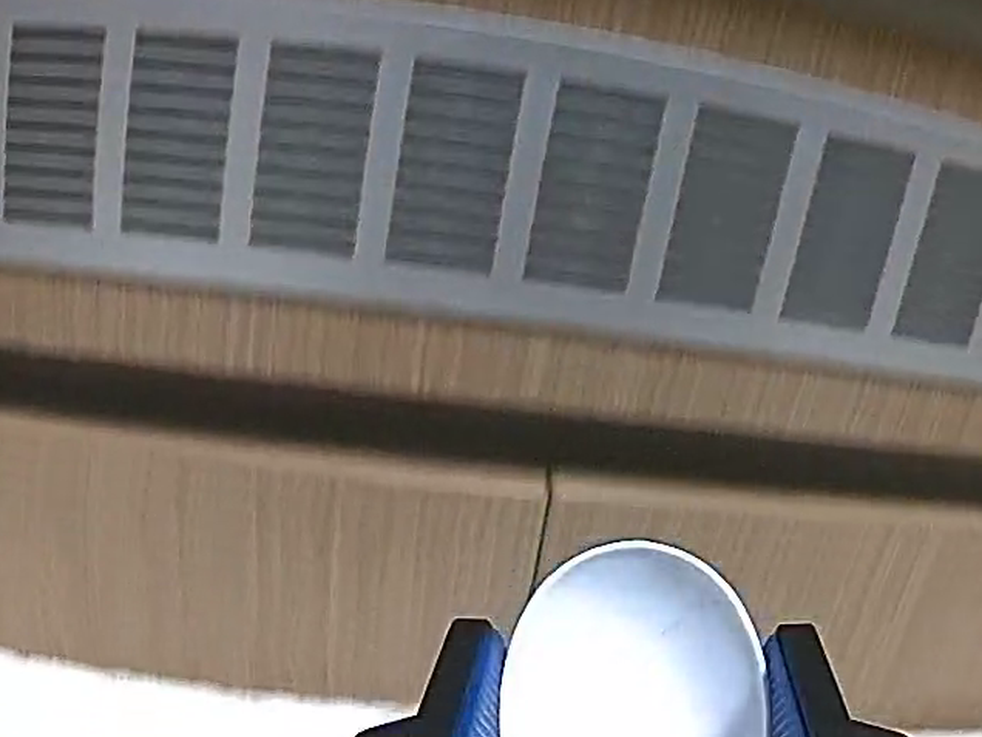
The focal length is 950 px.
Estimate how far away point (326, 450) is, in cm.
28.0
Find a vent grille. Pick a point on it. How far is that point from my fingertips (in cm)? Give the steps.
Where the fingertips would meet: pixel (624, 640), depth ~ 13.1 cm
Vent grille: pixel (181, 133), depth ~ 22.2 cm
Ahead = object depth - fingertip depth = 22.2 - 13.1 = 9.1 cm
Right of the fingertips ~ -11.6 cm
Down from the fingertips ~ -10.2 cm
Straight-line distance = sqrt(ahead**2 + right**2 + down**2) = sqrt(9.1**2 + (-11.6)**2 + (-10.2)**2) = 17.9 cm
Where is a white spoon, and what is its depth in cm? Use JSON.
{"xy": [636, 719], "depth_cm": 13.0}
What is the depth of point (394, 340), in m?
0.258
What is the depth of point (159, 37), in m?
0.211
